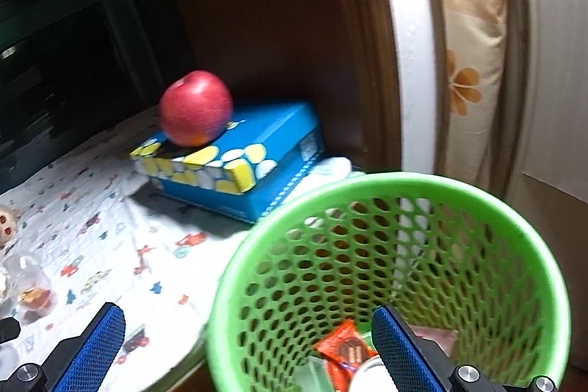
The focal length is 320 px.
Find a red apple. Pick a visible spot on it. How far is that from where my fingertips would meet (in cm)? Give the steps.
Where the fingertips would meet: pixel (250, 305), depth ≈ 12.9 cm
Red apple: pixel (195, 106), depth ≈ 32.0 cm
Ahead = object depth - fingertip depth = 32.0 - 12.9 = 19.1 cm
Right of the fingertips ≈ -5.7 cm
Down from the fingertips ≈ -15.6 cm
Straight-line distance = sqrt(ahead^2 + right^2 + down^2) = sqrt(19.1^2 + (-5.7)^2 + (-15.6)^2) = 25.3 cm
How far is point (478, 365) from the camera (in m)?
0.228
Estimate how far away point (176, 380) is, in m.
0.263
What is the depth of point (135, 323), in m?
0.296
